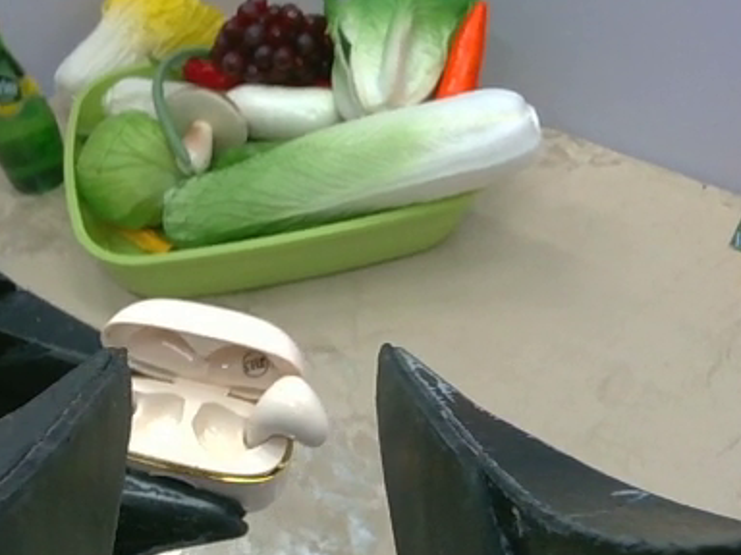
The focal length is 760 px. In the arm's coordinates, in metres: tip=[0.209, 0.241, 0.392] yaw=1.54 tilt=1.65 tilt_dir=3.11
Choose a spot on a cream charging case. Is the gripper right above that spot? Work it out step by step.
Cream charging case: at (224, 399)
Where the gripper would land: (271, 471)
Gap right in the image ≈ -0.012 m
Gap up in the image ≈ 0.018 m
Image right, in the arm's axes = (cos(yaw), sin(yaw)) = (cos(1.54), sin(1.54)) = (0.031, 1.000)
Image up, in the arm's axes = (-sin(yaw), cos(yaw)) = (-1.000, 0.031)
Move = gap right · image right + gap up · image up = -0.012 · (0.031, 1.000) + 0.018 · (-1.000, 0.031) = (-0.018, -0.011) m
Target = tip + move = (0.209, 0.241) + (-0.018, -0.011) = (0.191, 0.230) m
Length of the move = √((-0.018)² + (-0.011)²) = 0.021 m
Lined up (within 0.02 m)? 0.021 ≥ 0.02, so no
